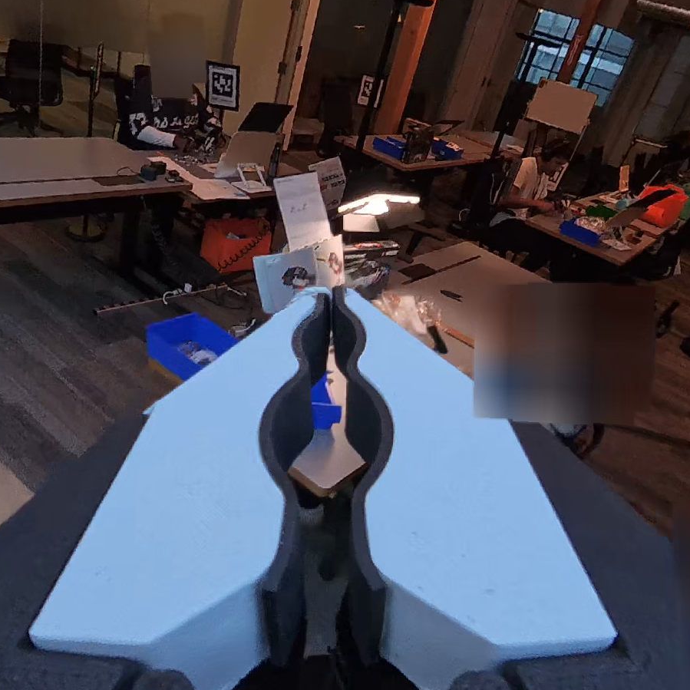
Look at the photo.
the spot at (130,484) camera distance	8.3 centimetres
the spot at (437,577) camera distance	7.1 centimetres
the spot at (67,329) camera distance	314.8 centimetres
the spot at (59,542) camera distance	7.5 centimetres
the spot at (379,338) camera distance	11.4 centimetres
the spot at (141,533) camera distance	7.6 centimetres
